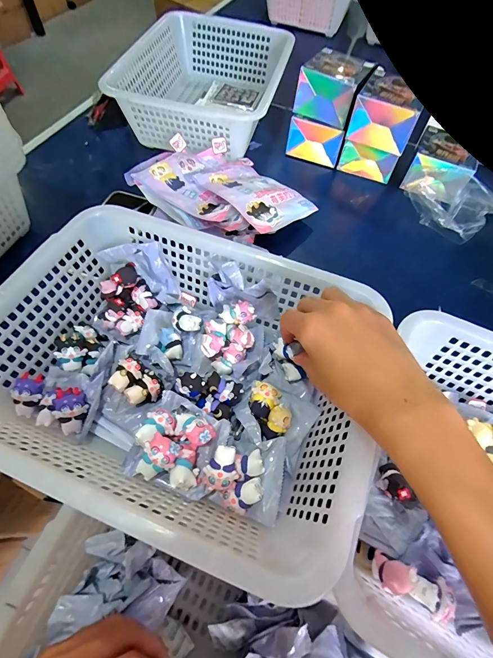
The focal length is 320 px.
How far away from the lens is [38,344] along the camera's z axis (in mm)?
327

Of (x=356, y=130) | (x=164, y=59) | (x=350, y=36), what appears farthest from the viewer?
(x=350, y=36)

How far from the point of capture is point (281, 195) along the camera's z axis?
50.0cm

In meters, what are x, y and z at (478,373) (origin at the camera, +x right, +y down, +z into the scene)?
(0.240, 0.046, 0.333)

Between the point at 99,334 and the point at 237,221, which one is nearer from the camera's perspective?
the point at 99,334

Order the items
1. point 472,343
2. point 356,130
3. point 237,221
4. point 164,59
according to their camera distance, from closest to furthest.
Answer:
1. point 472,343
2. point 237,221
3. point 356,130
4. point 164,59

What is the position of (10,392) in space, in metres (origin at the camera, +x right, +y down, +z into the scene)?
(-0.227, 0.061, 0.309)

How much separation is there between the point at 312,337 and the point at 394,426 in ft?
0.27

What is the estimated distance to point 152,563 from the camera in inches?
12.36

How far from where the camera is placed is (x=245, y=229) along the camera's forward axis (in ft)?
1.55

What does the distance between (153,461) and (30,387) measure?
14.9 centimetres

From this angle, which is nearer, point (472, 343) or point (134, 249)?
point (472, 343)

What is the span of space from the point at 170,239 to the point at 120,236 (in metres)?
0.06

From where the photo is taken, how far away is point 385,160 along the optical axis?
585mm

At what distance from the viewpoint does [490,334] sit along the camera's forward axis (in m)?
0.30

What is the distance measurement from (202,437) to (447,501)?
0.18 metres

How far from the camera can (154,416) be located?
0.29 m

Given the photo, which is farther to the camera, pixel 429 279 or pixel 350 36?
pixel 350 36

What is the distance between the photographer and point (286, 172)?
2.104 ft

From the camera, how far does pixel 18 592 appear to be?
27.4 cm

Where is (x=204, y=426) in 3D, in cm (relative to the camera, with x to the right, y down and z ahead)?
(-3.7, 8.5, 27.9)

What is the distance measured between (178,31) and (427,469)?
96.6 centimetres

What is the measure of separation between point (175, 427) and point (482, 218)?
569 mm
